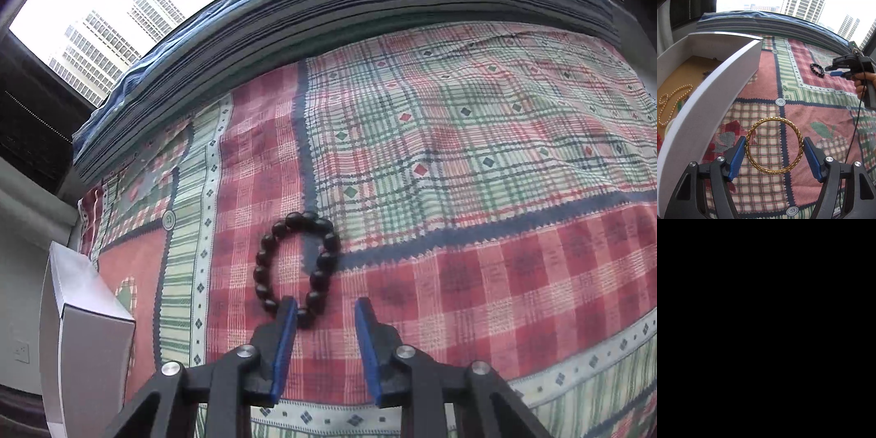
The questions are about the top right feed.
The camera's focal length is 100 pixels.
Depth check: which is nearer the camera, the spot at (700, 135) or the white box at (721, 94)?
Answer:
The spot at (700, 135), it seems.
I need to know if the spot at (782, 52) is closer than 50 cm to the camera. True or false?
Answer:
true
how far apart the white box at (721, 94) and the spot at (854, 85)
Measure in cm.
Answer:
Best guess: 32 cm.
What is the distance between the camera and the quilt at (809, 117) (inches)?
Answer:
Its depth is about 9 in.
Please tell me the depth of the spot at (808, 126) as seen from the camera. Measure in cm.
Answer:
The camera is 22 cm from the spot at (808, 126).
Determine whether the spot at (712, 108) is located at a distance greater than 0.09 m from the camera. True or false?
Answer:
true
